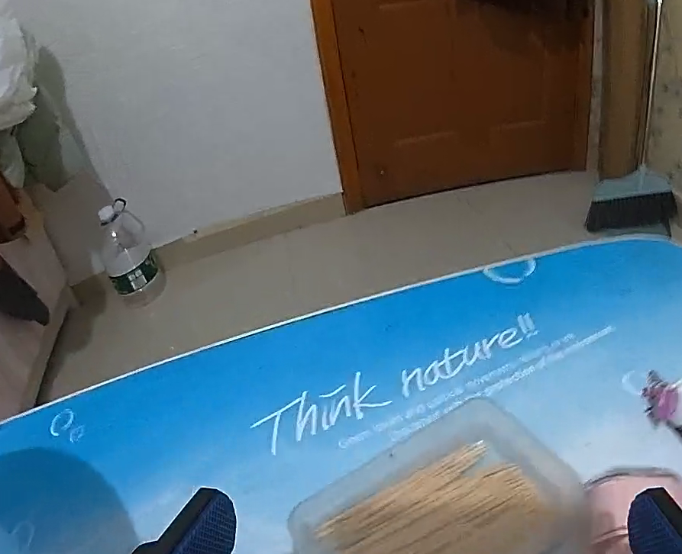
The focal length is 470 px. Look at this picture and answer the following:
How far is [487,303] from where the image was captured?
0.251 m

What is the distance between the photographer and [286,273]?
131.5 cm

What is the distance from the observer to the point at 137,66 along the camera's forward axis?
3.713 feet

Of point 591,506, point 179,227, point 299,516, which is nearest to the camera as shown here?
point 591,506

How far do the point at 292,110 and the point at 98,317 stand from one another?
862mm

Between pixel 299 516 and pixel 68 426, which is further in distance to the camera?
pixel 68 426

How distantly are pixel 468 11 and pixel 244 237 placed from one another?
96.9 cm

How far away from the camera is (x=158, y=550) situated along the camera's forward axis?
0.076m

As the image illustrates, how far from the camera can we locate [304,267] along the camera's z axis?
1.322m

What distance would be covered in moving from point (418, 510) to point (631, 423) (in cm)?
10.2

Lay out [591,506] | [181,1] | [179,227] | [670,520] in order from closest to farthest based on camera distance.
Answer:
[670,520]
[591,506]
[181,1]
[179,227]

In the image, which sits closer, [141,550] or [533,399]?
[141,550]

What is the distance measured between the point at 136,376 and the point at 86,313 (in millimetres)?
1351

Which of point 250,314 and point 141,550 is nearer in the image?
point 141,550

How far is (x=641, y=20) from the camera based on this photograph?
1015 millimetres

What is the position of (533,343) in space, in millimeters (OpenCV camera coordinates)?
(96, 32, 219)

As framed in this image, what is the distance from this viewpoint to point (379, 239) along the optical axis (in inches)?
53.48

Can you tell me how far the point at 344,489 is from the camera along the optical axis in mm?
175

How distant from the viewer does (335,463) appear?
0.186 metres

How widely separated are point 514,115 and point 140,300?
1.302m

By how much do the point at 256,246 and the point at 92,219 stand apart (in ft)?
1.827

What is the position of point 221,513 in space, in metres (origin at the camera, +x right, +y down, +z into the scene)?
(-0.030, 0.053, 0.097)

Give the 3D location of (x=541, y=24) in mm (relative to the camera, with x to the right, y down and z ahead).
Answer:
(567, -821, 1216)
